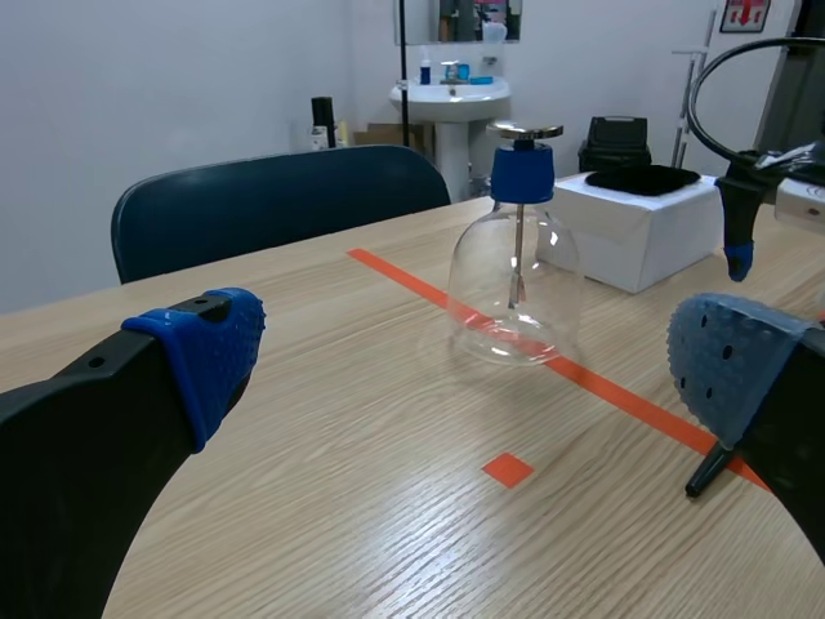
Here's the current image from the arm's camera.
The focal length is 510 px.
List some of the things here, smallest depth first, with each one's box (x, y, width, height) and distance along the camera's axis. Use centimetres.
1. clear glass jar: [447, 202, 136, 163], 32.8 cm
2. white box: [548, 174, 175, 119], 43.7 cm
3. dark blue chair: [111, 146, 339, 138], 53.9 cm
4. white pedestal sink: [391, 77, 119, 125], 228.8 cm
5. silver metal stand: [672, 10, 46, 159], 229.7 cm
6. blue bottle: [419, 46, 13, 39], 245.4 cm
7. cardboard box: [353, 124, 81, 37], 260.7 cm

